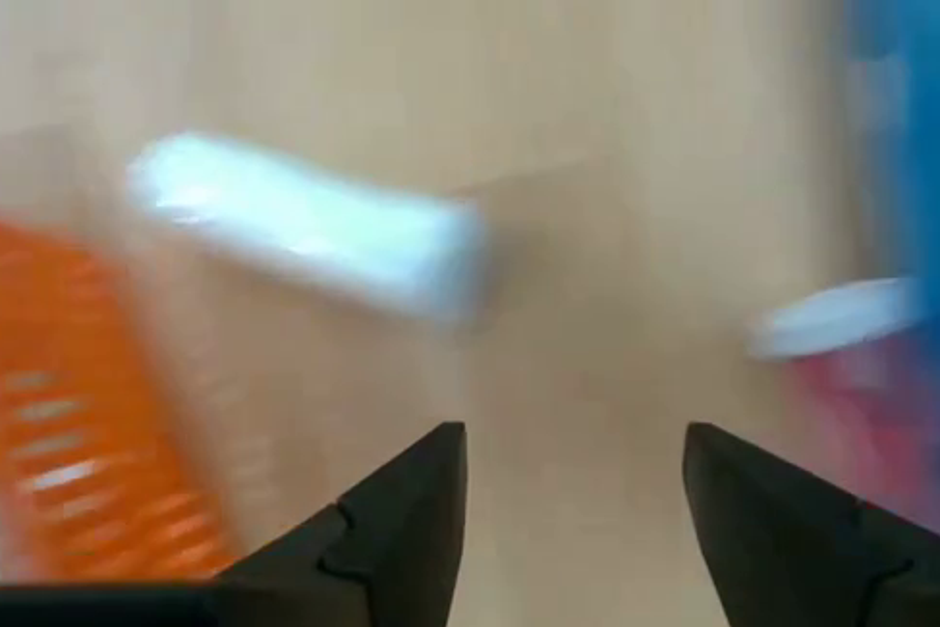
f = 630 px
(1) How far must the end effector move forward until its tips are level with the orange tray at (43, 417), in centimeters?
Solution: 2.1
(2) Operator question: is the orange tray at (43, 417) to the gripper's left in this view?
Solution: yes
